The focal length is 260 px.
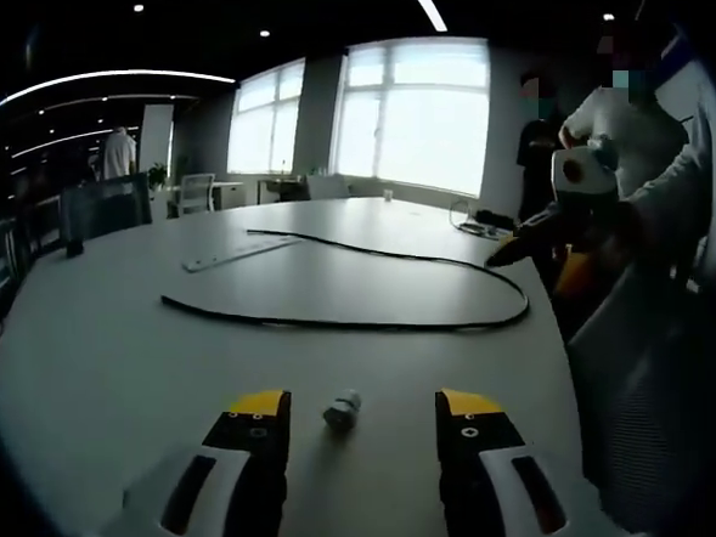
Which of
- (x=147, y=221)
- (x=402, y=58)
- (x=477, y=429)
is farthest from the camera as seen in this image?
(x=402, y=58)

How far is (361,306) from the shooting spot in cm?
34.3

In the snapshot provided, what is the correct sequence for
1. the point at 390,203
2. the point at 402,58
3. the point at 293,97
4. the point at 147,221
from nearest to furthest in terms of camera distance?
1. the point at 147,221
2. the point at 390,203
3. the point at 402,58
4. the point at 293,97

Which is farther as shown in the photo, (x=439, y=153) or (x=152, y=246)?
(x=439, y=153)

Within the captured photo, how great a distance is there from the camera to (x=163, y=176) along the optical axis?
265.4cm

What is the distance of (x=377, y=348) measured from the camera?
0.862 feet

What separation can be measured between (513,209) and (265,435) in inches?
95.29

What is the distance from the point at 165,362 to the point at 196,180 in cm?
326.7

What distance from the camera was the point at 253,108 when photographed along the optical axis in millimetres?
3510

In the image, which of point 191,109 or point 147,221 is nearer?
point 147,221

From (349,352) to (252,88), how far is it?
497.8 centimetres

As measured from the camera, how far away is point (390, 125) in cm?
242.1

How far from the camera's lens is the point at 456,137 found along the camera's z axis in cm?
210.3

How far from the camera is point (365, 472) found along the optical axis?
12.9 cm

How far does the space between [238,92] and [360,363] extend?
5.34m

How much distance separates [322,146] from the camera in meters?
2.87

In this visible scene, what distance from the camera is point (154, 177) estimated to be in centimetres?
255.9

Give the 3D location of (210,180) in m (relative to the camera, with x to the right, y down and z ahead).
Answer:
(-1.873, -1.138, 2.756)

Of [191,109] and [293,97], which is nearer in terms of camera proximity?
[293,97]

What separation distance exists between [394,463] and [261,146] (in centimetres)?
427.9

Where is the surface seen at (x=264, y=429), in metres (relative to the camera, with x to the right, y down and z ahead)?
(-0.034, 0.057, 0.075)

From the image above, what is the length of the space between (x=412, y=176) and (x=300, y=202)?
150.6 cm

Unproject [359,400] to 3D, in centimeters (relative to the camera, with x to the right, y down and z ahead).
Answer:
(0.1, 10.3, 18.2)
